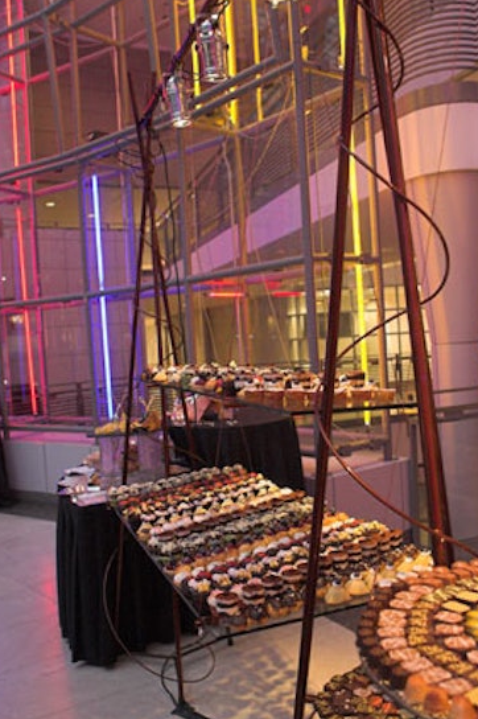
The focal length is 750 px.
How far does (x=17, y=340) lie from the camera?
27.2ft

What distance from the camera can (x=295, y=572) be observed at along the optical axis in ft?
6.76

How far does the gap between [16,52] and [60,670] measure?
21.0ft

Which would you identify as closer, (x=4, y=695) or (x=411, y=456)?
(x=4, y=695)

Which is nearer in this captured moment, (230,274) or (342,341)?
(230,274)

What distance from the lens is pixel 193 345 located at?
571 cm

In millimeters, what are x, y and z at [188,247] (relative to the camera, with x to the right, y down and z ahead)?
(-394, -865, 5816)

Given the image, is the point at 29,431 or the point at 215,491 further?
the point at 29,431

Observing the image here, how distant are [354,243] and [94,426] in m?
3.39

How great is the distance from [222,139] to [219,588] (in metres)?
4.37

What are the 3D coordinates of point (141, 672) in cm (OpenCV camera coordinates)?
(-43, 140, 336)

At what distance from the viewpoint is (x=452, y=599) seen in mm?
1395

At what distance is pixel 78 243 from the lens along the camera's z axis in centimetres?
842

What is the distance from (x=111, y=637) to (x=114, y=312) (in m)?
4.20

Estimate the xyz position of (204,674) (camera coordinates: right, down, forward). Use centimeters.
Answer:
(-15, 136, 325)

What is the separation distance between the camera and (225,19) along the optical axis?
544cm

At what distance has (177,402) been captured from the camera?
4250 mm

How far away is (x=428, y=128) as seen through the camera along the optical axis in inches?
228

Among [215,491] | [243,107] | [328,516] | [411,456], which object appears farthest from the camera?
[243,107]

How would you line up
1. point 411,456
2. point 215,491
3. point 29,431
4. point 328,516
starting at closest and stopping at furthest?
1. point 328,516
2. point 215,491
3. point 411,456
4. point 29,431

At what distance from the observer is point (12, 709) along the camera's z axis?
3091 millimetres

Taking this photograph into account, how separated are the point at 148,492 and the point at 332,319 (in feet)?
5.88

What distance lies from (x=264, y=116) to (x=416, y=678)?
4.77 m
